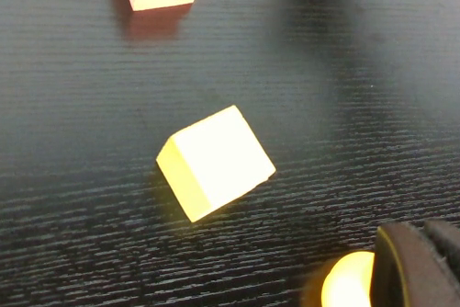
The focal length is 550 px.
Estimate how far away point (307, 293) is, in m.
0.271
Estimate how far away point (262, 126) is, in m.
0.303
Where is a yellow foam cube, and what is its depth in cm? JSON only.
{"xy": [212, 161], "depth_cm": 24.4}
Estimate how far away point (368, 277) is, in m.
0.257
